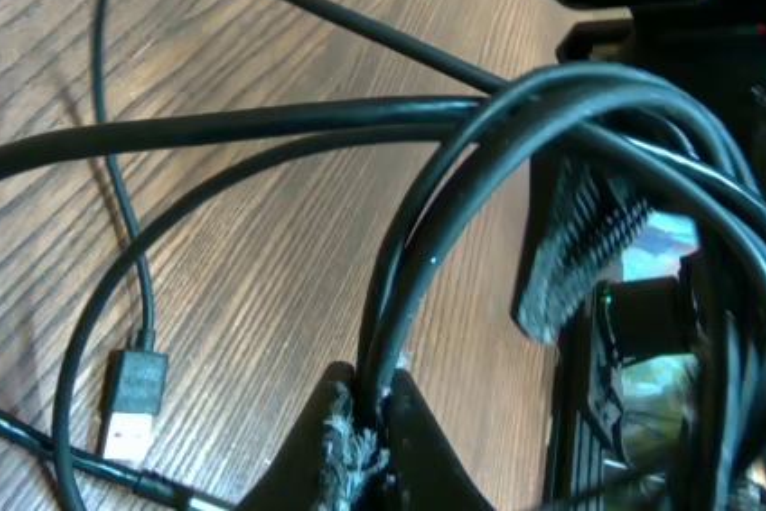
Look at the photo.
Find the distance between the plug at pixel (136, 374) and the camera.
17.5 centimetres.
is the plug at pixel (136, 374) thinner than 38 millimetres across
Yes.
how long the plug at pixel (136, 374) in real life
3.1 centimetres.
